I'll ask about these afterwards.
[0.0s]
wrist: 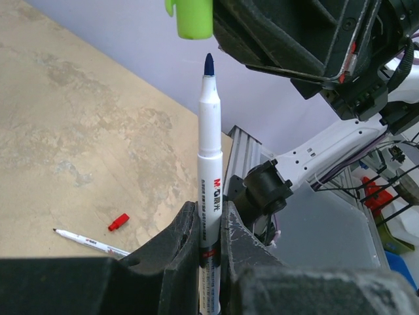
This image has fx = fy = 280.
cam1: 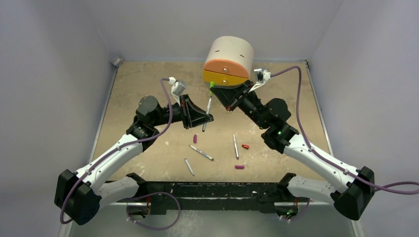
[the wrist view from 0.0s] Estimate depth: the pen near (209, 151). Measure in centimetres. 10 cm
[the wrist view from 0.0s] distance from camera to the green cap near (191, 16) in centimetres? 8 cm
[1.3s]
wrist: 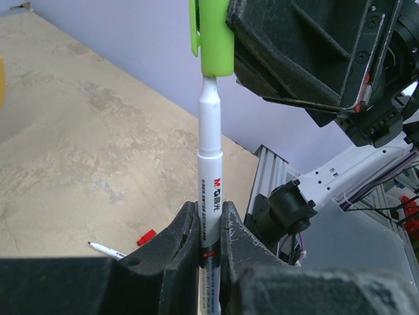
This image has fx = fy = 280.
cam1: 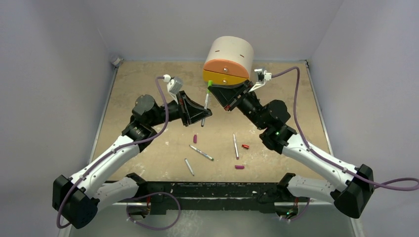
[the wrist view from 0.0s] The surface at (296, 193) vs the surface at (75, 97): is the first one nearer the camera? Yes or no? No
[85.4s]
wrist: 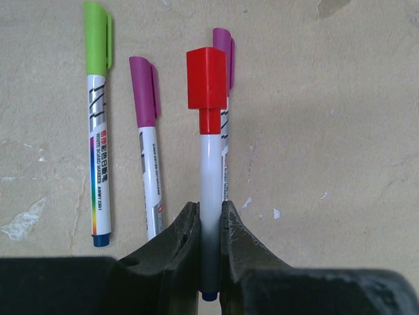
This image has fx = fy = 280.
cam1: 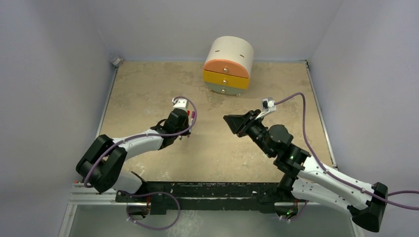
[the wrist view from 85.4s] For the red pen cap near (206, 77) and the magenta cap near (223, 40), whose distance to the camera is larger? The magenta cap
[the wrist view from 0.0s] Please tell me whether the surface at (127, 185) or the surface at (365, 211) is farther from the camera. The surface at (365, 211)
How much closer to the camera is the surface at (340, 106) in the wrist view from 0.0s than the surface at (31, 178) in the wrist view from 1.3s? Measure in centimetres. 18 cm
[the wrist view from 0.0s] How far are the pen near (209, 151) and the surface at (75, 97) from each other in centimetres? 54 cm
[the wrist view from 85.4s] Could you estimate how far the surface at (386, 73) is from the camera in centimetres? 20 cm
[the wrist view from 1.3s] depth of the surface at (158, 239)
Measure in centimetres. 9 cm
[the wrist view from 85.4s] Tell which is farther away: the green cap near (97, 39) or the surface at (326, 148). The surface at (326, 148)
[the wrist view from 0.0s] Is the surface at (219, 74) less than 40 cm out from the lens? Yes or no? No
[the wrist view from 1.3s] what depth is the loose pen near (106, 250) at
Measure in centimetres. 43 cm
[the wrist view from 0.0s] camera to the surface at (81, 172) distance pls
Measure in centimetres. 47 cm
